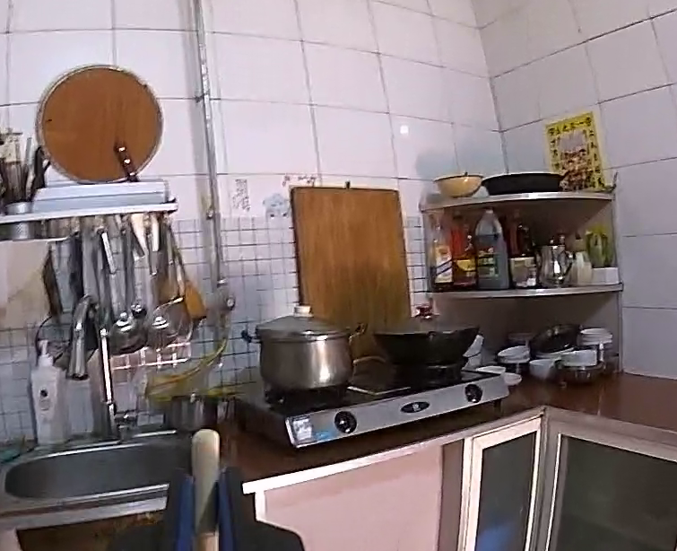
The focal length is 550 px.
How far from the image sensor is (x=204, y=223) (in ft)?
5.26

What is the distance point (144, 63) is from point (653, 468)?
182.3cm

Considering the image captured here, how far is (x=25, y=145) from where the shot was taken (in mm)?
1330

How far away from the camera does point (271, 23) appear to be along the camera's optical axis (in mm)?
1783

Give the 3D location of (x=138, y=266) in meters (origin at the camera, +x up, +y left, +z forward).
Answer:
(0.029, 0.548, 1.456)

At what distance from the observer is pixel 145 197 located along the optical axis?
4.846 ft

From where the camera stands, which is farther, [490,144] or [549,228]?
[490,144]

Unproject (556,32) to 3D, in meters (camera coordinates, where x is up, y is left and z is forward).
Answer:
(0.985, -0.938, 1.992)

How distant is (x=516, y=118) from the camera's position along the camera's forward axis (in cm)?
224.7

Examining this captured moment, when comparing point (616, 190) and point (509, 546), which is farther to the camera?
point (616, 190)

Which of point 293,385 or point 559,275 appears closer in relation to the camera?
point 293,385

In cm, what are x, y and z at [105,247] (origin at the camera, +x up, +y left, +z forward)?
(8.4, 61.8, 138.9)

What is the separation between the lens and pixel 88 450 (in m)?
1.23

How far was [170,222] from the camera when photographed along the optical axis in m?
1.54

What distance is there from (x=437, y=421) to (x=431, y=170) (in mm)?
1049

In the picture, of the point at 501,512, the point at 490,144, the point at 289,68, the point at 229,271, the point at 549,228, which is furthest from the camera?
the point at 490,144

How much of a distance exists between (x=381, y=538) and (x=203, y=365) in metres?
0.70

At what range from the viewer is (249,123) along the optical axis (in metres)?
1.71

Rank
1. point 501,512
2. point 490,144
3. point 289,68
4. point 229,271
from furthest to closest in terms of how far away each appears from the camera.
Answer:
point 490,144 > point 289,68 > point 229,271 > point 501,512

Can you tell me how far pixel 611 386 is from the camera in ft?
5.48

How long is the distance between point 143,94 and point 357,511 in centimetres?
130.0

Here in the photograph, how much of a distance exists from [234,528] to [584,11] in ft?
7.59

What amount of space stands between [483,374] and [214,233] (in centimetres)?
88.8
